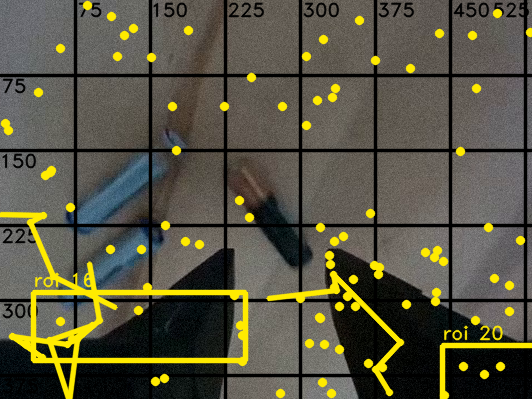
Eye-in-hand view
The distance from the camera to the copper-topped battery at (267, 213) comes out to 120 millimeters.
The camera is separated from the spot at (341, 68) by 105 millimeters.
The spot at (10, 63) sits 93 millimeters from the camera.
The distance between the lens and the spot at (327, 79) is 106 millimeters.
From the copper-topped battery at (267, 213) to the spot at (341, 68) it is 50 millimeters.
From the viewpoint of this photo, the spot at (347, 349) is 89 millimeters away.
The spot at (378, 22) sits 101 millimeters from the camera.
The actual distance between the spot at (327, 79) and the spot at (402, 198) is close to 50 millimeters.
